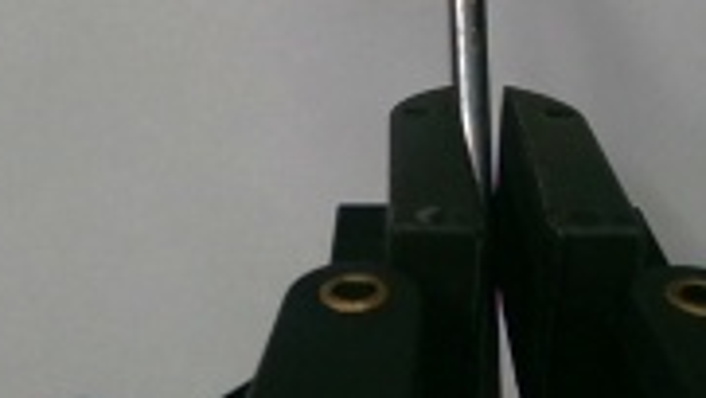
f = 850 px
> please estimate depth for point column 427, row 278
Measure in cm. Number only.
7.6
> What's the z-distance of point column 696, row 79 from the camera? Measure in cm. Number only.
16.5
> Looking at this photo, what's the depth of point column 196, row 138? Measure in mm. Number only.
176
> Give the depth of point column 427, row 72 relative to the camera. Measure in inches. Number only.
6.9
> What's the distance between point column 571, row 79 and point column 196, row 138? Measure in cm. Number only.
7.8
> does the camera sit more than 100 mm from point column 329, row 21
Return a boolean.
true
